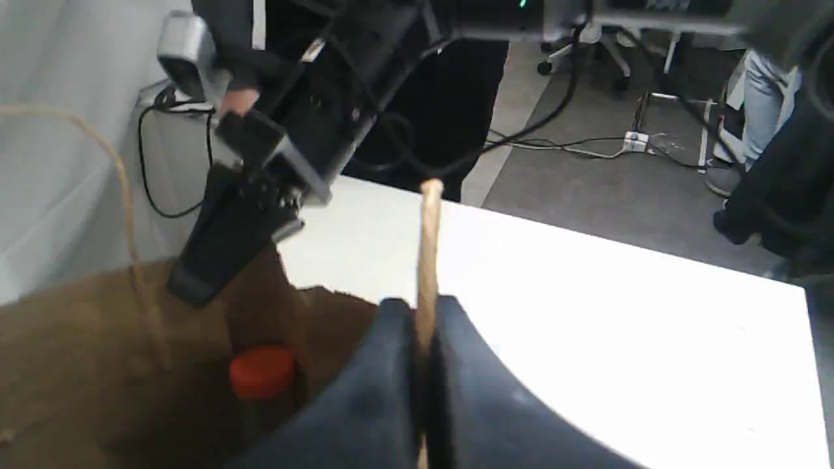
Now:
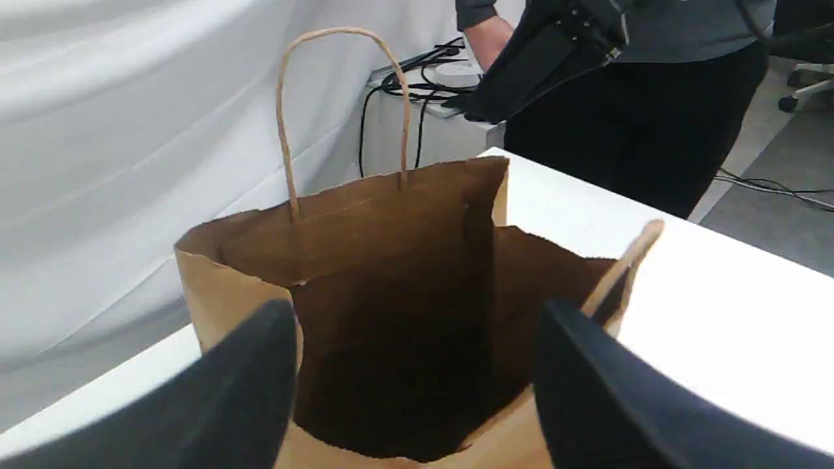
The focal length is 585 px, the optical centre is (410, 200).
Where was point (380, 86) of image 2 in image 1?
[153, 105]
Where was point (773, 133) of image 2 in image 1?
[537, 96]
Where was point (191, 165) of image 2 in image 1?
out of view
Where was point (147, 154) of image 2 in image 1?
out of view
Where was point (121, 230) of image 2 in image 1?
out of view
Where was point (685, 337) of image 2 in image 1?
[496, 327]
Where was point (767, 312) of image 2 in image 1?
[559, 285]
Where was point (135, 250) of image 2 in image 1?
out of view
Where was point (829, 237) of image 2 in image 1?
[594, 181]
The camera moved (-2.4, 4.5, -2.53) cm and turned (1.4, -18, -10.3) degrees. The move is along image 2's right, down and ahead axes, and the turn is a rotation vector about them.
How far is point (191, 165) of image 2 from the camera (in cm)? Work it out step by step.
Match in image 1: out of view, so can't triangulate
Depth ≈ 123.4 cm
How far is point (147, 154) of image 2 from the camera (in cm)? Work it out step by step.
Match in image 1: out of view, so can't triangulate
Depth ≈ 114.0 cm
